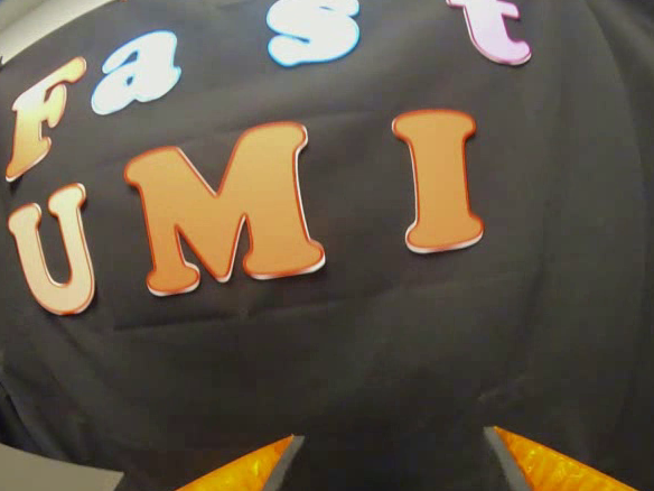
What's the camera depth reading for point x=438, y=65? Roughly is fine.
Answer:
Relative to the camera, point x=438, y=65 sits at a depth of 66 centimetres.
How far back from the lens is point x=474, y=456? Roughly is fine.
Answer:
Point x=474, y=456 is at a depth of 73 centimetres.
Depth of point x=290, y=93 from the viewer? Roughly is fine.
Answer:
The camera is separated from point x=290, y=93 by 67 centimetres.
